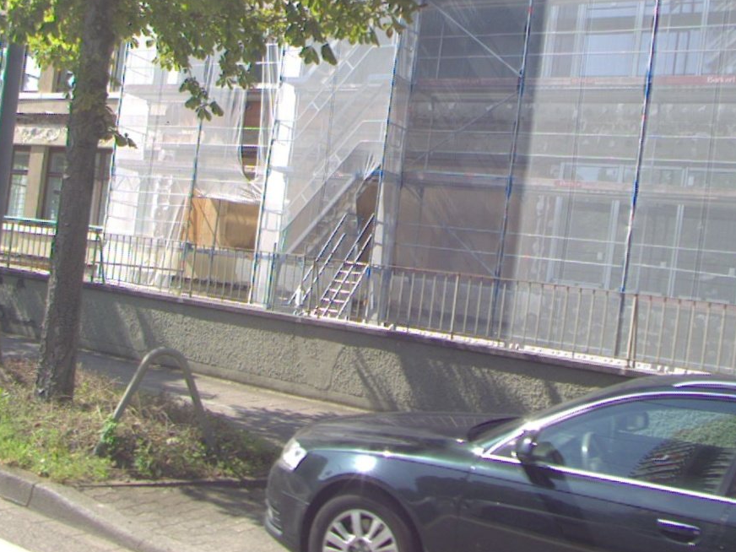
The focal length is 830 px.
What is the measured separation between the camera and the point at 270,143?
19.2 metres

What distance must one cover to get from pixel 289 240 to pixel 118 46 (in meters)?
15.0

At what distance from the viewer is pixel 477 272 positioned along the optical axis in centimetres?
1922

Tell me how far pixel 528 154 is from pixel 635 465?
14.4 m

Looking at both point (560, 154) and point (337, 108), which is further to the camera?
point (337, 108)

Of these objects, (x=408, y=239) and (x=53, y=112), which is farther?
(x=53, y=112)

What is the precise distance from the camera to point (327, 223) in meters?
21.4

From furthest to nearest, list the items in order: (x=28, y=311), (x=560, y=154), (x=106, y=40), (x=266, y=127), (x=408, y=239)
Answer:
(x=266, y=127) → (x=408, y=239) → (x=560, y=154) → (x=28, y=311) → (x=106, y=40)

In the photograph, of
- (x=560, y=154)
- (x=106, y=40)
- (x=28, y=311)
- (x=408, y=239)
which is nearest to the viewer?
(x=106, y=40)

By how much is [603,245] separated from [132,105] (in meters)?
13.7

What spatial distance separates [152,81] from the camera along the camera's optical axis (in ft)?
79.3

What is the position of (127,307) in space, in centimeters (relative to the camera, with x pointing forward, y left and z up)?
(1198, 342, -44)

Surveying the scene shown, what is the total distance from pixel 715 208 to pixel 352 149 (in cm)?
751

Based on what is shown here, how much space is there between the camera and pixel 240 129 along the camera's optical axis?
23.3m

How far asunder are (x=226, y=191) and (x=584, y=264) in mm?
11108

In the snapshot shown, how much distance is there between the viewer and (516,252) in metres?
18.8

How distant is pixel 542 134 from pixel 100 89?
1155 cm

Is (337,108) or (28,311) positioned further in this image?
(337,108)

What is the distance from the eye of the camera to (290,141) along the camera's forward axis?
19139mm

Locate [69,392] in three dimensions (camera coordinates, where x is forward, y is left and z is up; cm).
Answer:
(685, 244, -92)

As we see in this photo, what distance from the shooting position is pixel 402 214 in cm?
2041

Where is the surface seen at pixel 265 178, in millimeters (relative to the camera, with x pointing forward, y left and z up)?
(19257, 2353, 2162)

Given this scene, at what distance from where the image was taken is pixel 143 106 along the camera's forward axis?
75.0ft
